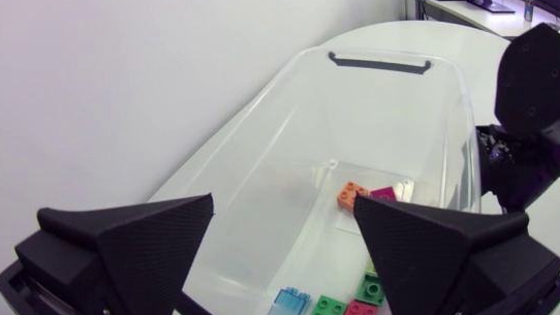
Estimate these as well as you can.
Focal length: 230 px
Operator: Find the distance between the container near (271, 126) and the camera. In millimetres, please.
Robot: ~229 mm
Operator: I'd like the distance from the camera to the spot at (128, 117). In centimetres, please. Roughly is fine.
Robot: ~35 cm
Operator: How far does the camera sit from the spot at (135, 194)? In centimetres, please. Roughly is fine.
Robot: ~40 cm
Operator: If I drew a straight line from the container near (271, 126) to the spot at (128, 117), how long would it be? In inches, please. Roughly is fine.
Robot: ~11 in
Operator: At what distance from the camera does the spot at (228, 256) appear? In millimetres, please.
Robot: ~200 mm
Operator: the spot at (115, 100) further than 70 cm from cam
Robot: no
